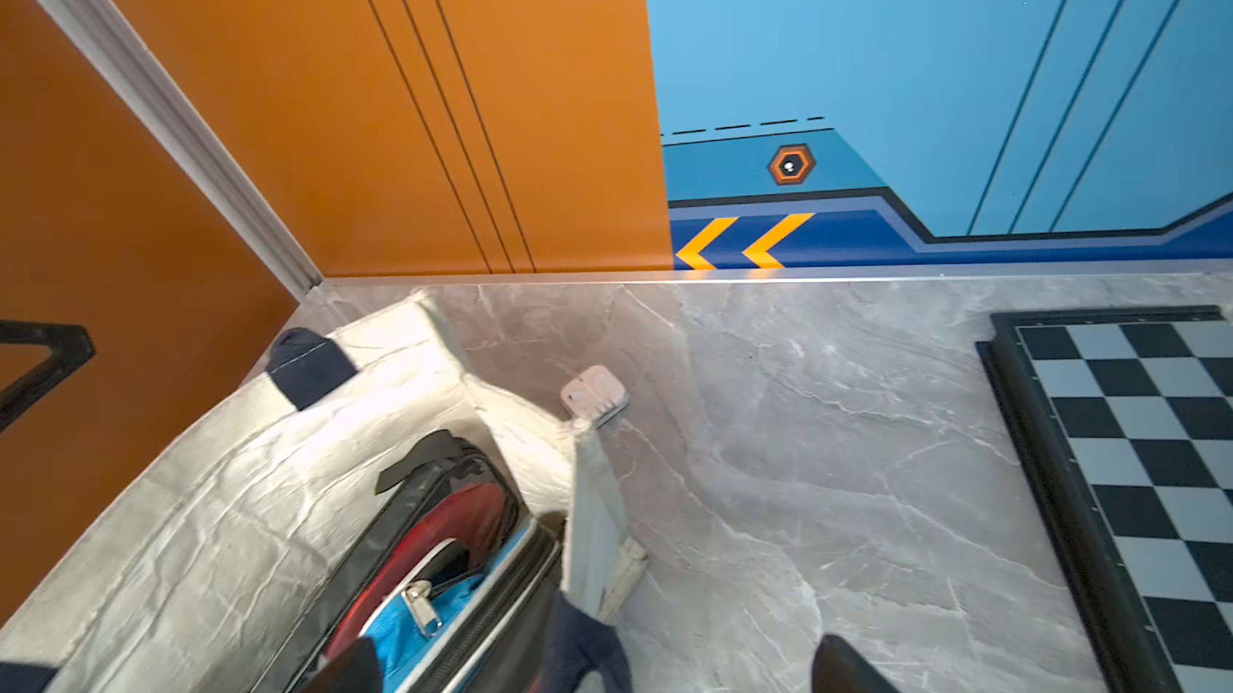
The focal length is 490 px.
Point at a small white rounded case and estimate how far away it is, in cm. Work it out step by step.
Position in the image: (592, 396)
Endpoints: (578, 375), (610, 418)
Size in pixels = √((610 - 578)² + (418 - 375)²) = 54 px
Actual size ≈ 6.1 cm
Distance = focal length · actual size / size in pixels = 490 · 6.1 / 54 = 55.4 cm
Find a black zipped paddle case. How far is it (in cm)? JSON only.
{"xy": [492, 636], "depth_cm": 24.7}
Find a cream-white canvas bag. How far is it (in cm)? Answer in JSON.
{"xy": [164, 503], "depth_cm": 25.1}
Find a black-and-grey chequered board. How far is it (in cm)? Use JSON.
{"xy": [1156, 503], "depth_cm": 33.0}
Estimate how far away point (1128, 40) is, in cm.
39.3
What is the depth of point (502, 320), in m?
0.65
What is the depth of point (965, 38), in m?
0.41
